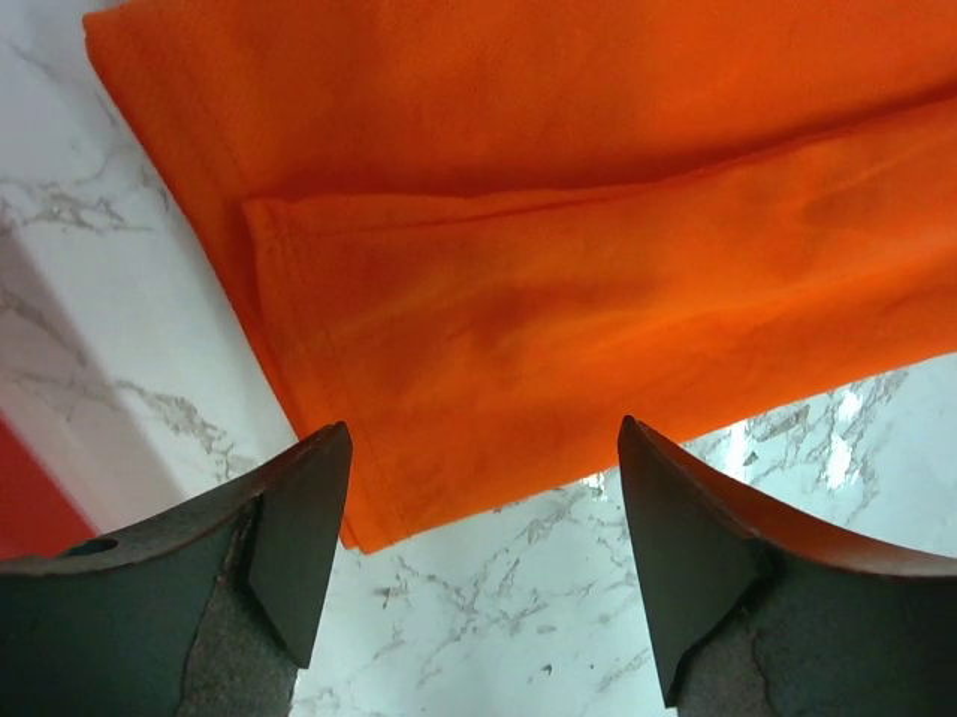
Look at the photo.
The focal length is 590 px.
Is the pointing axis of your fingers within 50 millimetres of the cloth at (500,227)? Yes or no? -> yes
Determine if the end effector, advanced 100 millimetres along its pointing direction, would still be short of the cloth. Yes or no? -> no
